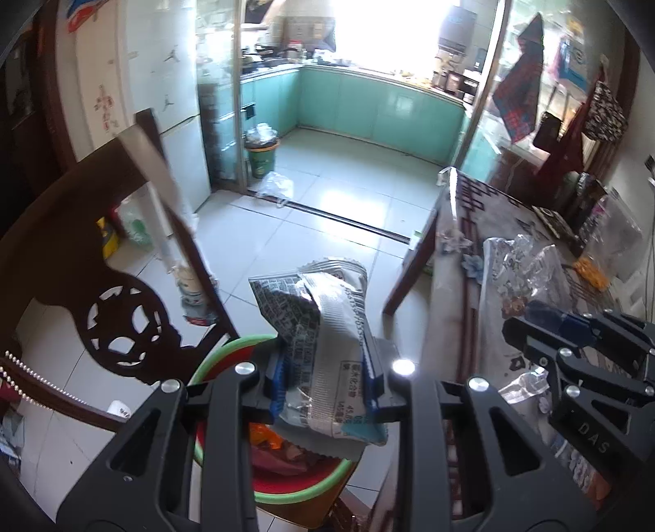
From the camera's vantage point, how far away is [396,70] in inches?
80.94

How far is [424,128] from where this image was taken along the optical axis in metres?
2.16

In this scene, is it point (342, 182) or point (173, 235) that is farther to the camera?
point (342, 182)

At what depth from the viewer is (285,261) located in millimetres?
1310

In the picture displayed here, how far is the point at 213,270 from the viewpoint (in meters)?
1.22

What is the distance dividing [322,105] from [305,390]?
281.1cm

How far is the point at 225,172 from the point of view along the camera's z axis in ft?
5.32

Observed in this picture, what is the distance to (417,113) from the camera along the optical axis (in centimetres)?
207.8

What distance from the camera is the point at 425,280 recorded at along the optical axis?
1.32 metres

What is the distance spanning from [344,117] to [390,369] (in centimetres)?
276.3

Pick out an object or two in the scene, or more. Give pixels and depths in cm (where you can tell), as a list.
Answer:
- chair (102, 311)
- floor (328, 213): 160.7 cm
- grey printed snack wrapper (324, 348): 8.7 cm

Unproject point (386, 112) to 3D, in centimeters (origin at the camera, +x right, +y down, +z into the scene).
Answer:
(61.0, -145.6, 219.3)

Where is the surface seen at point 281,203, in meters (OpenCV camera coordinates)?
(-0.297, -0.356, 1.636)

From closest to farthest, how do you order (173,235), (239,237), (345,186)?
1. (173,235)
2. (239,237)
3. (345,186)

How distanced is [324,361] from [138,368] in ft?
1.39

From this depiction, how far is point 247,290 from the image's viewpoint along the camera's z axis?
1.17m

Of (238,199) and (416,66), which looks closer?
(238,199)

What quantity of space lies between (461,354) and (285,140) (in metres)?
2.51
